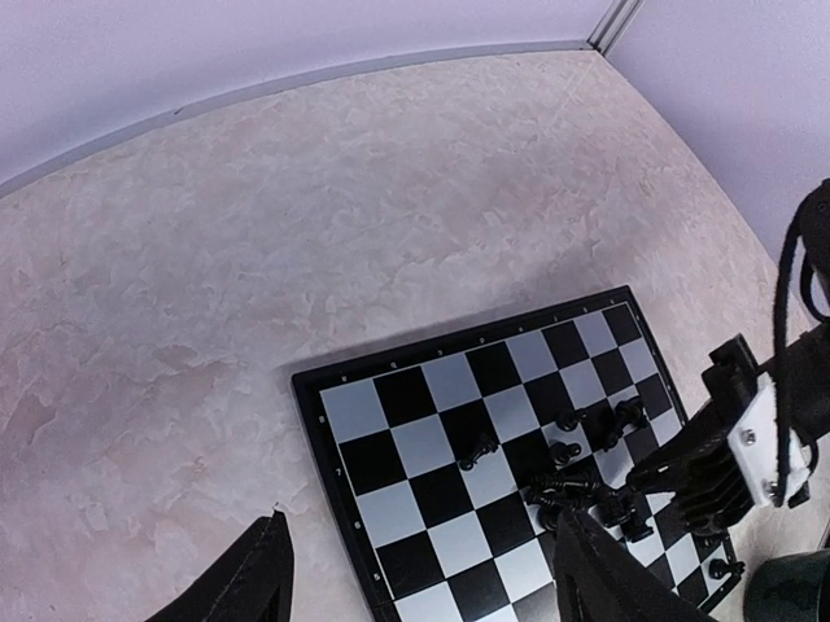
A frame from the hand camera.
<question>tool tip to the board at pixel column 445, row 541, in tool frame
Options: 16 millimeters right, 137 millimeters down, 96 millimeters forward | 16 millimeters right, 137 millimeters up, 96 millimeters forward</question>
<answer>16 millimeters right, 137 millimeters down, 96 millimeters forward</answer>
